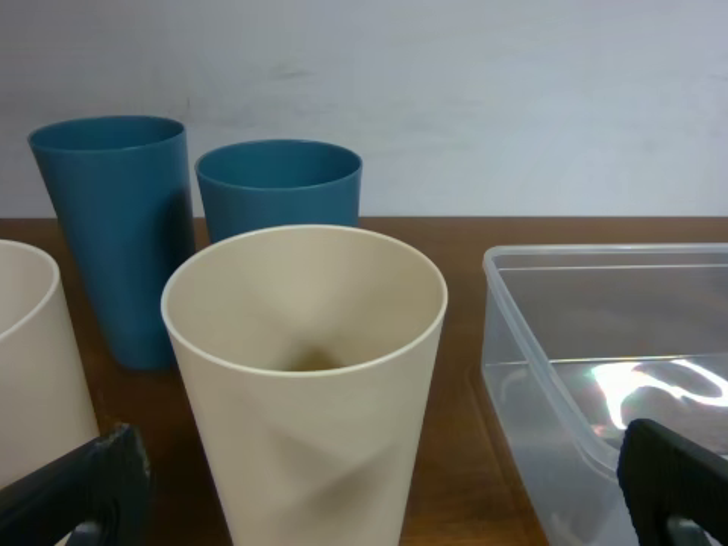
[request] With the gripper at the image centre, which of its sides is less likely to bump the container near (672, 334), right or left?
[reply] left
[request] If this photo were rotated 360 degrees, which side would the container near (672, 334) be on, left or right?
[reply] right
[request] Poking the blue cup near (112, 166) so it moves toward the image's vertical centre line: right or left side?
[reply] left
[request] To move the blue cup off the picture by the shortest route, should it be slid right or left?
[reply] left
